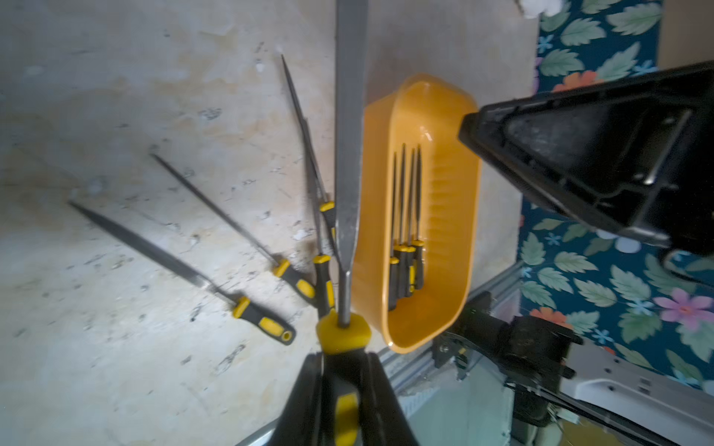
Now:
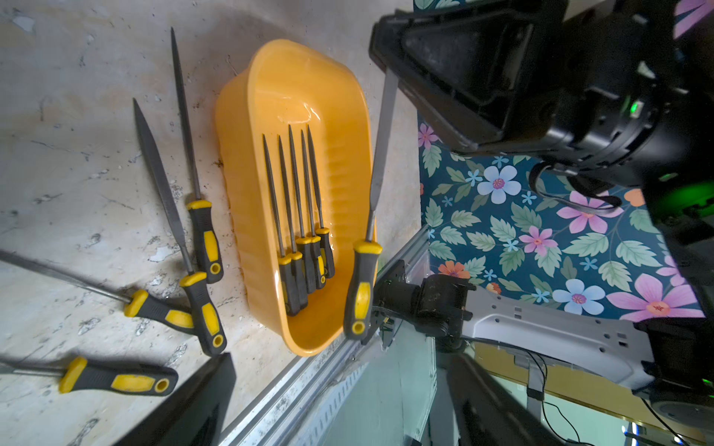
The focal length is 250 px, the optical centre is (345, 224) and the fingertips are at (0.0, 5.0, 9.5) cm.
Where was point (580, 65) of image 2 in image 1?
out of view
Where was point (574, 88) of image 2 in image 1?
out of view
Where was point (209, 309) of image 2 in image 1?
[330, 286]
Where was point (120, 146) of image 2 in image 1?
[291, 151]
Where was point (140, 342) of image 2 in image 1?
[275, 299]
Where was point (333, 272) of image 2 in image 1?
[421, 285]
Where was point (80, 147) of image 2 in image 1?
[270, 149]
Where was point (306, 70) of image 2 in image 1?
[429, 99]
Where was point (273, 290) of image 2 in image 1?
[379, 283]
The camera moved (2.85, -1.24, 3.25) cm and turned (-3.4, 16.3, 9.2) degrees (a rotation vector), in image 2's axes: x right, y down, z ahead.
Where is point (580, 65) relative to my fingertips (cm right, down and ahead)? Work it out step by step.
In image 1: out of view, so can't triangulate
Estimated depth ≈ 9.5 cm
Right of the camera ≈ 9.0 cm
Down from the camera ≈ -5.7 cm
From the fingertips = (right, down, depth) − fingertips = (9.0, -5.7, 9.5) − (0.0, 5.0, 9.5) = (9.0, -10.7, 0.0) cm
Between the fingers? no
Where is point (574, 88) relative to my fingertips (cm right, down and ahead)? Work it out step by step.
In image 1: out of view, so can't triangulate
Estimated depth ≈ 9.5 cm
Right of the camera ≈ 8.8 cm
Down from the camera ≈ -4.9 cm
From the fingertips = (right, down, depth) − fingertips = (8.8, -4.9, 9.5) − (0.0, 5.0, 9.5) = (8.8, -9.9, 0.0) cm
Between the fingers? no
